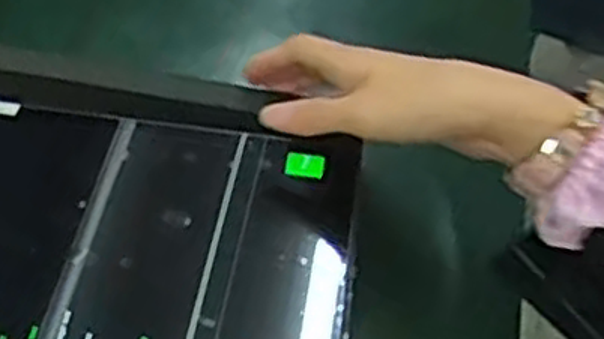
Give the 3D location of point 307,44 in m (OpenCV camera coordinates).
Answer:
(0.002, -0.066, 0.494)

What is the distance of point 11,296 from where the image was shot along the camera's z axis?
0.449 metres

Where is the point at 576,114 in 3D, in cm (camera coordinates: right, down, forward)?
(12.4, -2.5, 43.6)

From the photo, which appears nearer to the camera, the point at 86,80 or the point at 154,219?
the point at 154,219

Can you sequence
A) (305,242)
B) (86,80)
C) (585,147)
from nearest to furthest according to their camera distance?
(585,147) < (305,242) < (86,80)

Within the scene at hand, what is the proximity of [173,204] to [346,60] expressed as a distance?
11.6cm

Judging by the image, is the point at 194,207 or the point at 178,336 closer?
the point at 178,336

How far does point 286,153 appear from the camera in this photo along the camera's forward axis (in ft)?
1.647

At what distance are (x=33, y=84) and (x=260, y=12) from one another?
0.605ft

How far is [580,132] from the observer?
0.432 meters

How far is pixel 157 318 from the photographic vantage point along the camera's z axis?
0.446 meters

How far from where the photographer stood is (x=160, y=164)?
505 mm

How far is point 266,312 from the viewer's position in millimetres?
453

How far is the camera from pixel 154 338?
1.442 ft

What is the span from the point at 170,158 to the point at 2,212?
0.094m

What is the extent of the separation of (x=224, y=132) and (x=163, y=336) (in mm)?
128

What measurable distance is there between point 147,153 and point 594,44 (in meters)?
0.669

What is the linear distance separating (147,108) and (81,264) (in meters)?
0.109

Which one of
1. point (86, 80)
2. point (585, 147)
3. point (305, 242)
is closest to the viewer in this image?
point (585, 147)

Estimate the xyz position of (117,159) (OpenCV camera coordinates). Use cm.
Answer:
(-10.0, -0.5, 50.1)

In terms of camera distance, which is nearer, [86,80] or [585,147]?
[585,147]

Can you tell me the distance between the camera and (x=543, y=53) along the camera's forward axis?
3.430ft

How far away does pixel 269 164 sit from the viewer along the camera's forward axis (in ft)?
1.655
